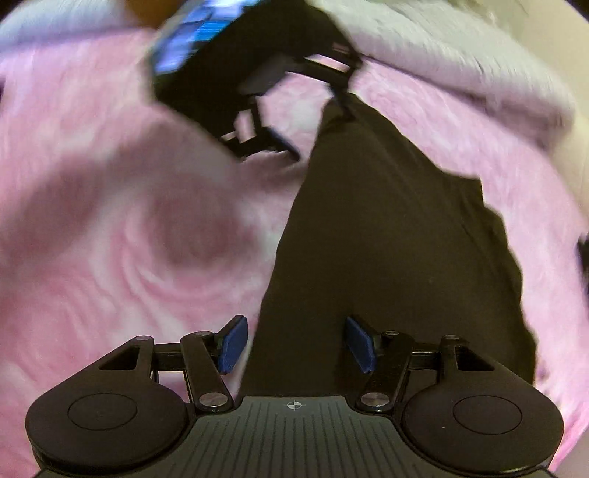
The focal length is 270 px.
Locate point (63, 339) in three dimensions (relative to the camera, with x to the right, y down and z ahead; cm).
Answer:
(-13.9, 5.4, 12.4)

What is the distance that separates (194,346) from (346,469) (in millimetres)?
60

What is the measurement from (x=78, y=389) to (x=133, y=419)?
2.0 centimetres

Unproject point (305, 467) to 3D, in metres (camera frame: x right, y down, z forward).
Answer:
(0.004, 0.038, 0.038)

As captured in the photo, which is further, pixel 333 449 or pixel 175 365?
pixel 175 365

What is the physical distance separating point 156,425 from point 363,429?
0.044 m

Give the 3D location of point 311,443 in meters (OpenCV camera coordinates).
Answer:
(0.005, 0.037, 0.045)

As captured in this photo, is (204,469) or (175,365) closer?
(204,469)

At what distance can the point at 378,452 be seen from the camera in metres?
0.041

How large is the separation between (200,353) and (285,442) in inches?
1.66

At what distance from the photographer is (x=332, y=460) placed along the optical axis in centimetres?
4.0

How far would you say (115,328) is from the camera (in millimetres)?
137

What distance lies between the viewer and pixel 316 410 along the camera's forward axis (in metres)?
0.056

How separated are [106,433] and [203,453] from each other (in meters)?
0.022

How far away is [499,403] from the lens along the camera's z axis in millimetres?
45

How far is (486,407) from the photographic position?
45 millimetres

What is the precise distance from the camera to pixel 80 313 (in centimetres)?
13.4

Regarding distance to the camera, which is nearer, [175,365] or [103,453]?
[103,453]

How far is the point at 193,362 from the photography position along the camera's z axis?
72 millimetres

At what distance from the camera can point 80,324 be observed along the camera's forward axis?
0.131 meters
